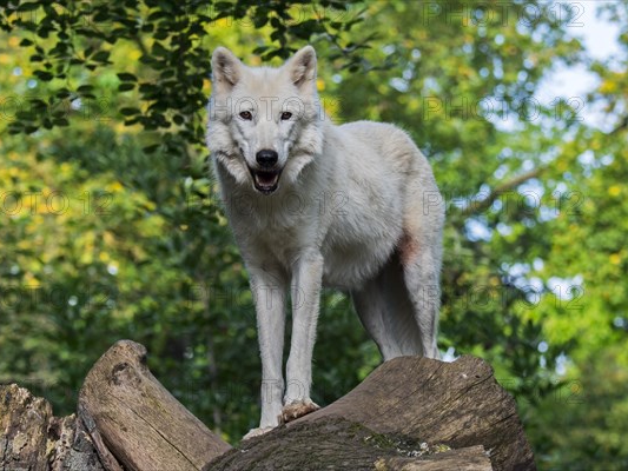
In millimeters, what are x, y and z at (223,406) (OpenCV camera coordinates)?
(-916, 1730, 21027)

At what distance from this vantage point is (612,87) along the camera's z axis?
120ft

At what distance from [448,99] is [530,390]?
1455 cm

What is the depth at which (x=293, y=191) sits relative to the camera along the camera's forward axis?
1288 centimetres

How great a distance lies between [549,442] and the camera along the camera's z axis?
22.9 metres

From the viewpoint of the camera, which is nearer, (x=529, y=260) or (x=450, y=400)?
(x=450, y=400)

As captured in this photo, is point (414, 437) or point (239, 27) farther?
point (239, 27)

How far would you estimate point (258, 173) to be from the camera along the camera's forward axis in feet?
39.7

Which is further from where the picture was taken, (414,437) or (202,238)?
(202,238)

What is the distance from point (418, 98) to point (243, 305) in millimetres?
14133

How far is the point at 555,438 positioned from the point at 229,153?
28467mm

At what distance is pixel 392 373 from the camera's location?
1103 centimetres

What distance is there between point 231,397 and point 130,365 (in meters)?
9.87

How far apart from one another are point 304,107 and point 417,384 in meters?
2.46

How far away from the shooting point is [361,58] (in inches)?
671

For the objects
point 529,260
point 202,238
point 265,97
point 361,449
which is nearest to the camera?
point 361,449

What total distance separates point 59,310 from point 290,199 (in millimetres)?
9793

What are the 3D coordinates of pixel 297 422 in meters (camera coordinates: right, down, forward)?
(-0.08, 0.95, 10.55)

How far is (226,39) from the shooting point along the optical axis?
3182 cm

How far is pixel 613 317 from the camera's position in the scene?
38468mm

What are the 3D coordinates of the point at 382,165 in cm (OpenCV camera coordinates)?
(48, -49, 1468)

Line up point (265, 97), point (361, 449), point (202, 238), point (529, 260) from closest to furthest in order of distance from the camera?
point (361, 449)
point (265, 97)
point (202, 238)
point (529, 260)

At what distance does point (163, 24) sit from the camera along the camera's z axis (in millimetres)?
16759
